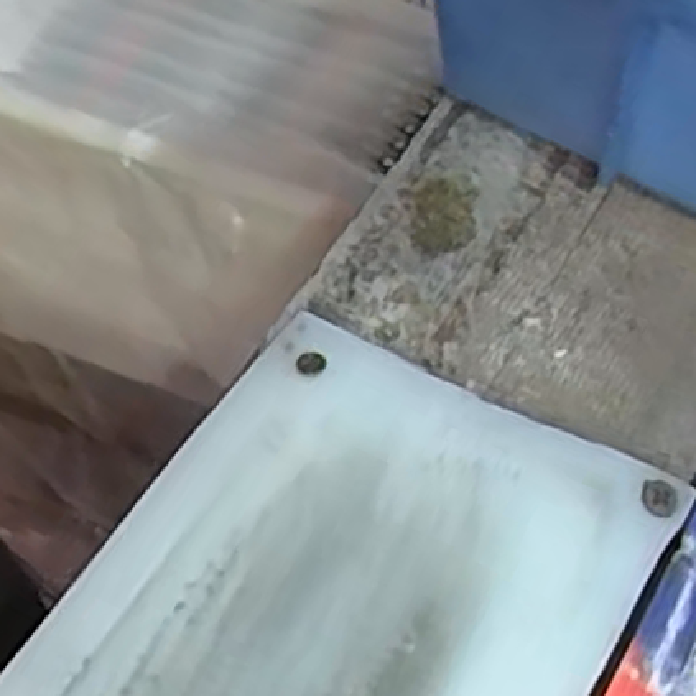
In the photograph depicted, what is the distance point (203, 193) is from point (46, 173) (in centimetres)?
10.1

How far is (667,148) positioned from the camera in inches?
9.31

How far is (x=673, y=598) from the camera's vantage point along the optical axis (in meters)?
0.209

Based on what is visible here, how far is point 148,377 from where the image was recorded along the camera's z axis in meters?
0.697

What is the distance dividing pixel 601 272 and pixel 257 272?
0.883ft

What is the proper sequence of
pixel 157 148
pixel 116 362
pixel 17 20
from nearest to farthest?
pixel 157 148
pixel 116 362
pixel 17 20

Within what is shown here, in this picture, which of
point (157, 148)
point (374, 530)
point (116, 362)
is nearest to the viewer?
point (374, 530)

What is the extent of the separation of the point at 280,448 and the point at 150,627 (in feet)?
0.137

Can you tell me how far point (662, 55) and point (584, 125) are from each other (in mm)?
40

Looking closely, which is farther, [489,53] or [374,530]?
[489,53]

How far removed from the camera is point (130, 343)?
66.5 centimetres

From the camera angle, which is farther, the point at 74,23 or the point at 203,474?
the point at 74,23

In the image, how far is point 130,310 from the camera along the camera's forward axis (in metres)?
0.627

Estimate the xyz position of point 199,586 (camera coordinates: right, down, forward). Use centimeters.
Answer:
(-2.7, 4.5, 21.4)

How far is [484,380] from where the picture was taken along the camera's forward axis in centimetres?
24.1

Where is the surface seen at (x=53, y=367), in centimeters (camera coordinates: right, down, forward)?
(-17.6, 1.2, 69.7)

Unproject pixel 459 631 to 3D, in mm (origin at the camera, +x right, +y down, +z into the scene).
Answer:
(21, 52, 206)

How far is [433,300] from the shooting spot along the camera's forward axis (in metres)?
0.253

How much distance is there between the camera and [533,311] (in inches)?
9.83

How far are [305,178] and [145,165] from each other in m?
0.069

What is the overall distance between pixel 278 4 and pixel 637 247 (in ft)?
2.069

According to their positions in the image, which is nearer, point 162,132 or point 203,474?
point 203,474

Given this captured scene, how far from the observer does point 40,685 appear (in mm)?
207
